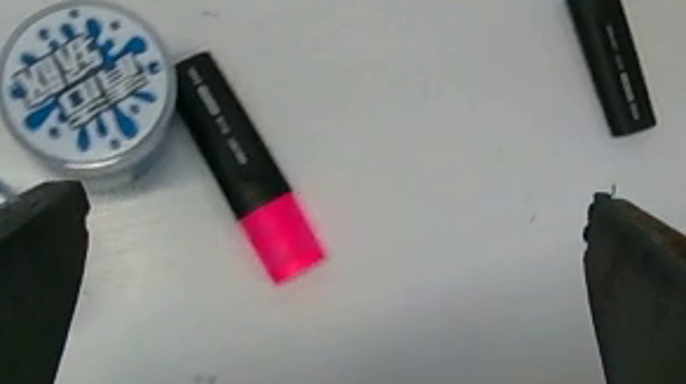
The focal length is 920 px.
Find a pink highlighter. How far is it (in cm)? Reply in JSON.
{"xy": [256, 190], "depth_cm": 39.1}
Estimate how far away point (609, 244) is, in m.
0.133
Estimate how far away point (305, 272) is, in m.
0.403
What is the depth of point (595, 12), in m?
0.446
